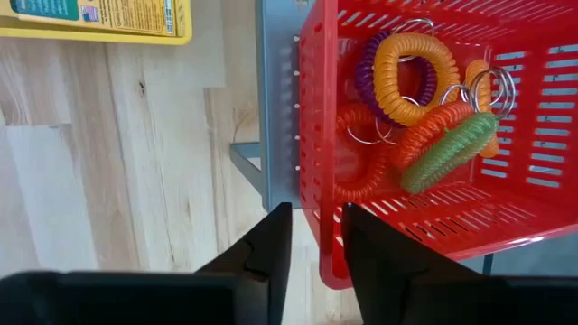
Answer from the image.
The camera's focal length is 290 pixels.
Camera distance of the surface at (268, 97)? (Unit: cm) 14.2 centimetres
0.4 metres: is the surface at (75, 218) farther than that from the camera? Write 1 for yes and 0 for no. 0
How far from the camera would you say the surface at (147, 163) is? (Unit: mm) 272 millimetres
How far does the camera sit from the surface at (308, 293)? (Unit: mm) 363 millimetres
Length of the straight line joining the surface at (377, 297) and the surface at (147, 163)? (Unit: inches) 10.0 inches
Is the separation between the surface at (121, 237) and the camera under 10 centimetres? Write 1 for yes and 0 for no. 0
